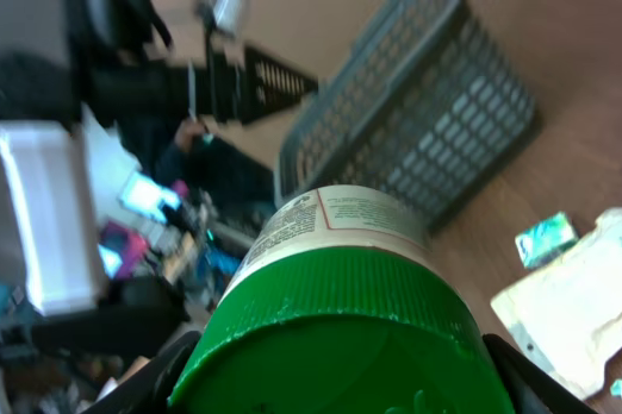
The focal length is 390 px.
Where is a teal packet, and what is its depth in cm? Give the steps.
Position in the image: (542, 243)
Opposite edges: (520, 255), (571, 227)
Apparent size = sqrt((571 - 520)^2 + (255 - 227)^2) = 58 px
Real size: about 7.2 cm
Depth = focal length * real size / apparent size = 390 * 7.2 / 58 = 48.4 cm
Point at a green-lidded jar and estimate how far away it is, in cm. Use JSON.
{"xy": [341, 345], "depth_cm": 6.3}
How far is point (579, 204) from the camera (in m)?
0.525
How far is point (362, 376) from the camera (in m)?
0.064
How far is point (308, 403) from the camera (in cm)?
6.6
